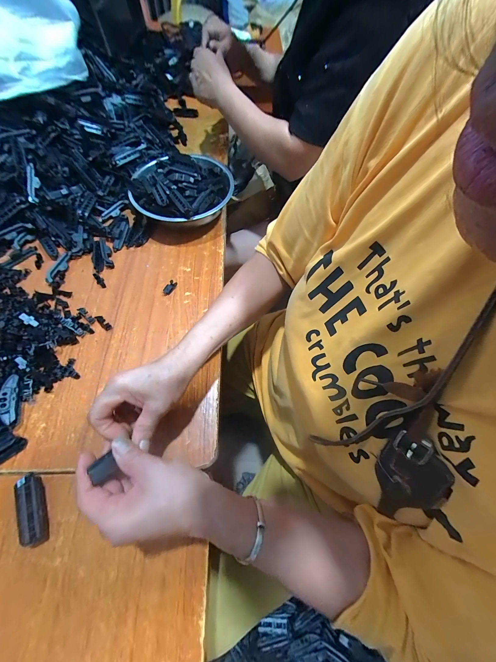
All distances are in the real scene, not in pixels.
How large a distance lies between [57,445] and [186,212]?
0.410 metres

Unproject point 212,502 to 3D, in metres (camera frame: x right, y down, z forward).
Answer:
(-0.033, 0.161, 0.223)

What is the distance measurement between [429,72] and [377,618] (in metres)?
0.394

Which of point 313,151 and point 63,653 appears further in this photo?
point 313,151

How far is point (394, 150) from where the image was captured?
0.556 ft

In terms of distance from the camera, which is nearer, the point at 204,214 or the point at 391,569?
the point at 391,569

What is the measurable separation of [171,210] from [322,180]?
0.972 ft

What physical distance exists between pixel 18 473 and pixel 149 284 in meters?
0.321

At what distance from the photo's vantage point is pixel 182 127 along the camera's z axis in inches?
26.51

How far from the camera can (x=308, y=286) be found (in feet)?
0.839

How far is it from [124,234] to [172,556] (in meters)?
0.521

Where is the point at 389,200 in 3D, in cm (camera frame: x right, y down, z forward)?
(10.6, -9.8, 17.7)

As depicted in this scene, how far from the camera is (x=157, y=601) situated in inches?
10.19

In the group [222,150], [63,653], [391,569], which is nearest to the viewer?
[391,569]

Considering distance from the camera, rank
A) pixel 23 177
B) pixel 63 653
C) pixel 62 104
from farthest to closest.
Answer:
pixel 62 104 > pixel 23 177 > pixel 63 653

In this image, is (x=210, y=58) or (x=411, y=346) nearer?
(x=411, y=346)

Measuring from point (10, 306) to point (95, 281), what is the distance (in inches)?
5.25

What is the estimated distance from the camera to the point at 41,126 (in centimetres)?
46.7

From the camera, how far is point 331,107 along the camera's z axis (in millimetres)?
430

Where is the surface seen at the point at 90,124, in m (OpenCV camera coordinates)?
(-0.345, -0.452, 0.519)

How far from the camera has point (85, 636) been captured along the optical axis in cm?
24.5

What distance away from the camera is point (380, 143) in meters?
0.176

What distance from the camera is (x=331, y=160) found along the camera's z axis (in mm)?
221
